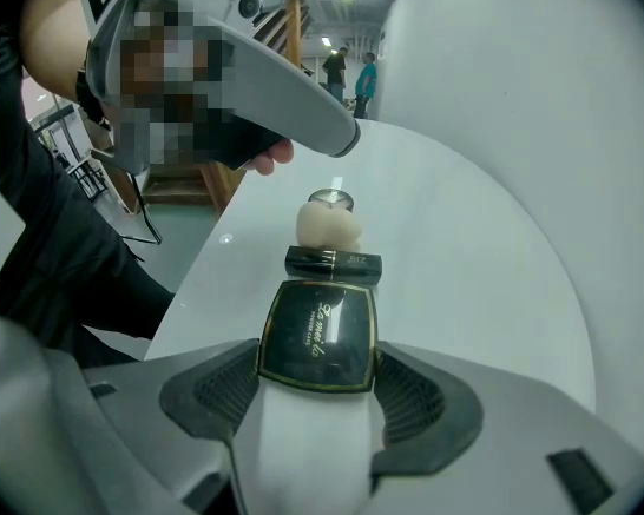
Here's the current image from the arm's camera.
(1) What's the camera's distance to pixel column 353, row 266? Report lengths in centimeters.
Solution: 13.4
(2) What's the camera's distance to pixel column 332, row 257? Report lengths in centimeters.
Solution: 13.7
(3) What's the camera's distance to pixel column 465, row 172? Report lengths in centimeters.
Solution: 31.7
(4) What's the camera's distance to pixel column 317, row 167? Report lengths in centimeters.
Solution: 28.2
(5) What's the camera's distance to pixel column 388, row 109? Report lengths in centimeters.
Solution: 150.9
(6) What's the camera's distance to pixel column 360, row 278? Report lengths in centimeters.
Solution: 13.5
